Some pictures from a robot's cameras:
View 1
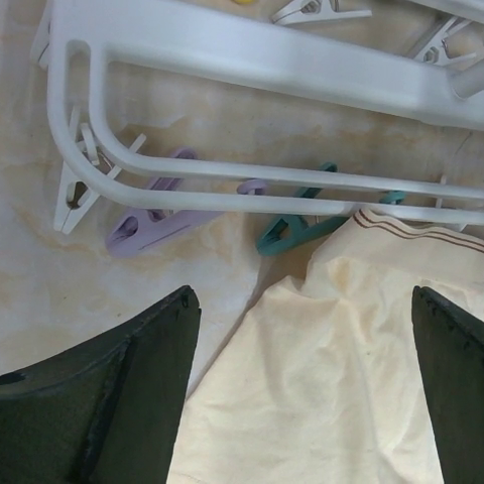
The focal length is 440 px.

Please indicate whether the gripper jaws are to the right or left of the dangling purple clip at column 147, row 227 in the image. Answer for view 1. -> right
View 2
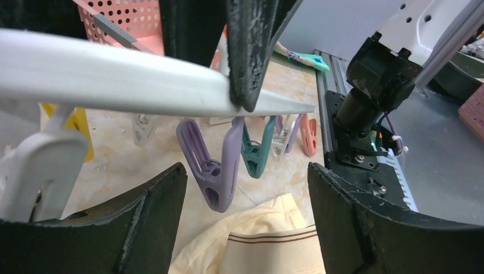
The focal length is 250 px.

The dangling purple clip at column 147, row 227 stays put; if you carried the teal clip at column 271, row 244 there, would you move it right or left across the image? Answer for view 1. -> left
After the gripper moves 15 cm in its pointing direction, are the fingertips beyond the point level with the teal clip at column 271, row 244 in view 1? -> yes
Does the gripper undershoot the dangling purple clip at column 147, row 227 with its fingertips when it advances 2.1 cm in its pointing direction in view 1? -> yes
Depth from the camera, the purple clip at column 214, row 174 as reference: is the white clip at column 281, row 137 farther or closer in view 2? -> farther
